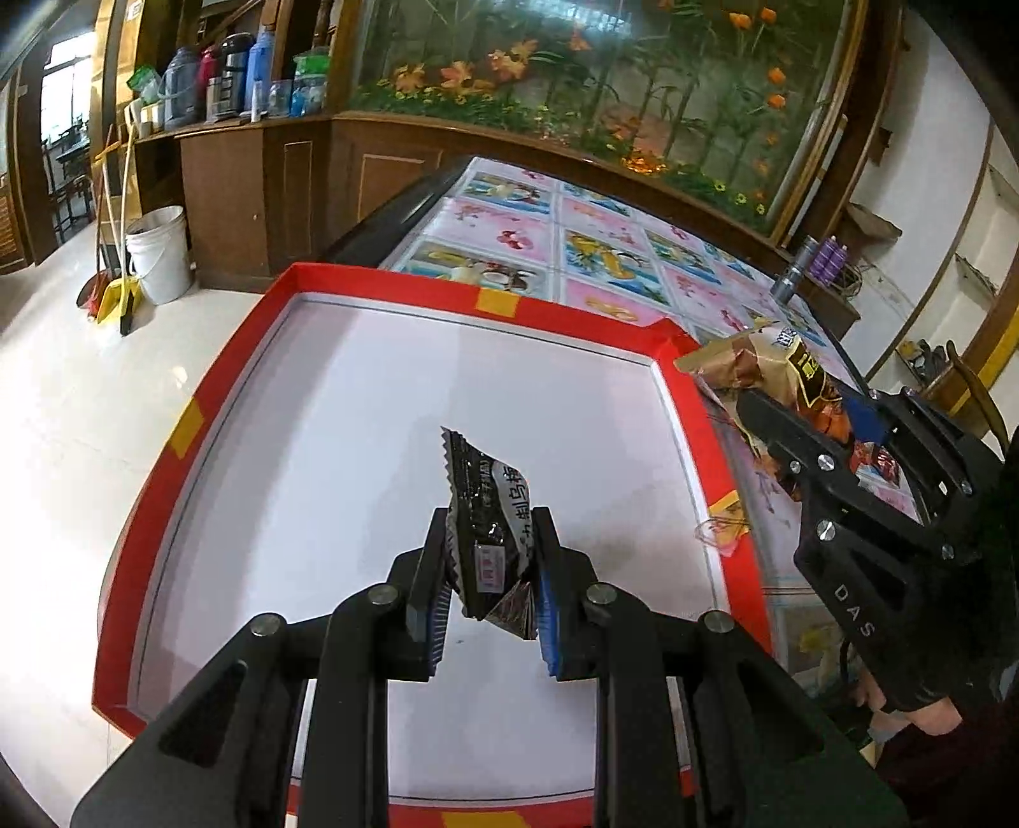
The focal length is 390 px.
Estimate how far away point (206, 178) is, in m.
0.975
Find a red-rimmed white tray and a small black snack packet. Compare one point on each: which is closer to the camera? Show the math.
Red-rimmed white tray: pixel (299, 472), depth ≈ 15.7 cm
Small black snack packet: pixel (490, 541), depth ≈ 9.1 cm
Depths: 9.1 < 15.7
Closer: small black snack packet
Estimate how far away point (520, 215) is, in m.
0.461
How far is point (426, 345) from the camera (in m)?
0.233
